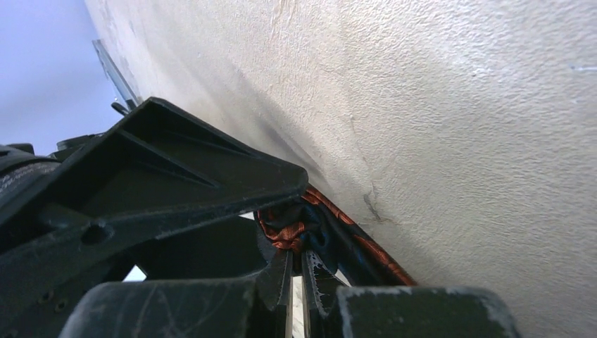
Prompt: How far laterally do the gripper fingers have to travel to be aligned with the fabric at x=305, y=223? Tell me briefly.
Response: Roughly 0.003 metres right.

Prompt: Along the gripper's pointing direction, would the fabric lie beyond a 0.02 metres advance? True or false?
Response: False

